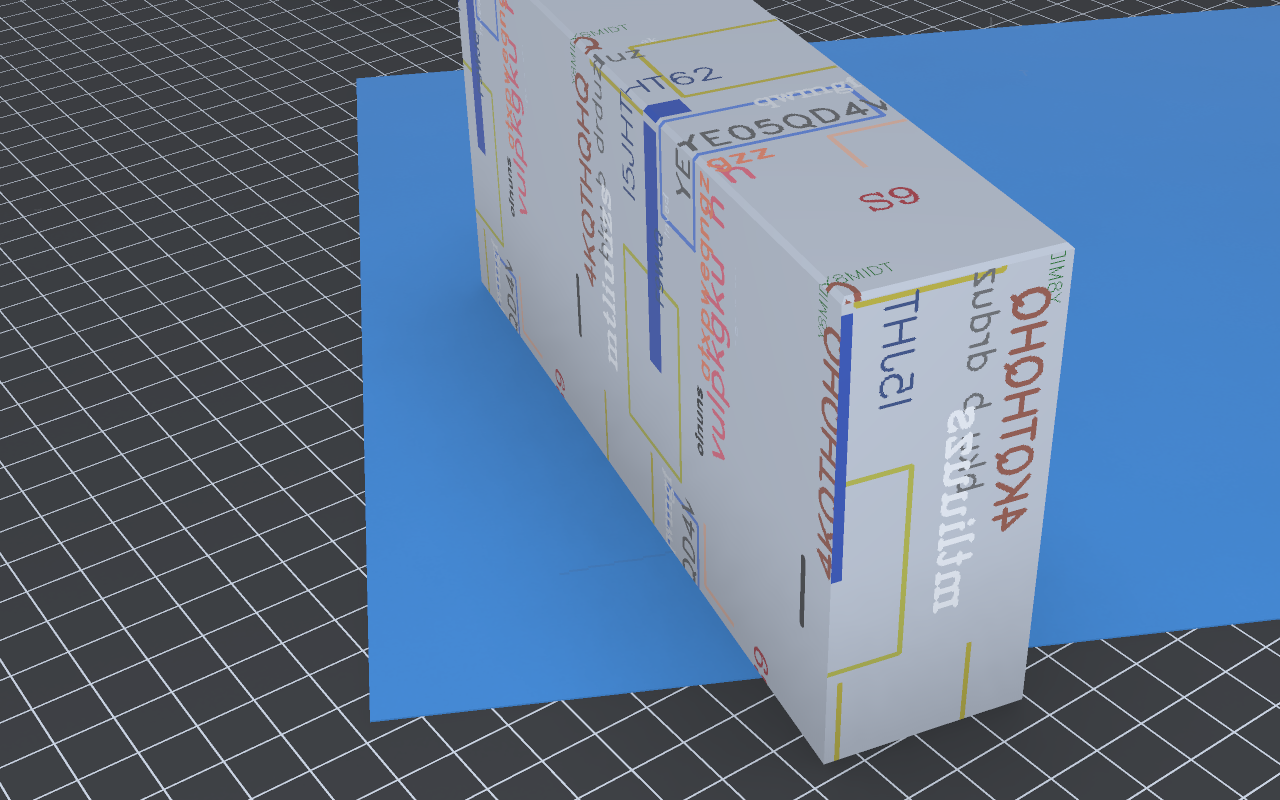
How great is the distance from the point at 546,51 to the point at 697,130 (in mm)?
59

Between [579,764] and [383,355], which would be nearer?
[579,764]

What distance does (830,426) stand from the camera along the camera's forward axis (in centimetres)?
25.6

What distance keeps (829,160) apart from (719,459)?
0.176 feet

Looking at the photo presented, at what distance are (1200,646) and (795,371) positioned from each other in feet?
0.323

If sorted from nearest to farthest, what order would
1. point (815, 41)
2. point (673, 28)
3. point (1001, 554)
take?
point (1001, 554), point (673, 28), point (815, 41)

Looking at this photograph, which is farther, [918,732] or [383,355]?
[383,355]

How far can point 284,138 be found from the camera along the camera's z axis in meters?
0.489

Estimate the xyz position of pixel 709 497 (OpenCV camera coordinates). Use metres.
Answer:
(0.012, 0.016, 0.310)

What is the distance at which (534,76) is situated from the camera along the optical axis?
34.6 cm

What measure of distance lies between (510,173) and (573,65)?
0.186 ft

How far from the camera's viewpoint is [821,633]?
27.8 centimetres

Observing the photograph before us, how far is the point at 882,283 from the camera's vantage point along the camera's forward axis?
24.7cm

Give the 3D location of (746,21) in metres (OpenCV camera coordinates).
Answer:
(0.019, -0.066, 0.324)

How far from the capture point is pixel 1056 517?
342 millimetres

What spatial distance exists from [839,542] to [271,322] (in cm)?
18.5

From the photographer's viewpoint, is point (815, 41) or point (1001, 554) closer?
point (1001, 554)

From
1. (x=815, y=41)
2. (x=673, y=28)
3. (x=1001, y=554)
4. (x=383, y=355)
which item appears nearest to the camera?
(x=1001, y=554)

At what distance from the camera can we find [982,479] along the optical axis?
0.271 m

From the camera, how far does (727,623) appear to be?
31.7cm

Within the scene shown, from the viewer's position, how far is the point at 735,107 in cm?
29.4

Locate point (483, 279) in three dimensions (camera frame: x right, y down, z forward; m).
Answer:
(-0.035, -0.027, 0.418)

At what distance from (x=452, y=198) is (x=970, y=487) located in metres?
0.218
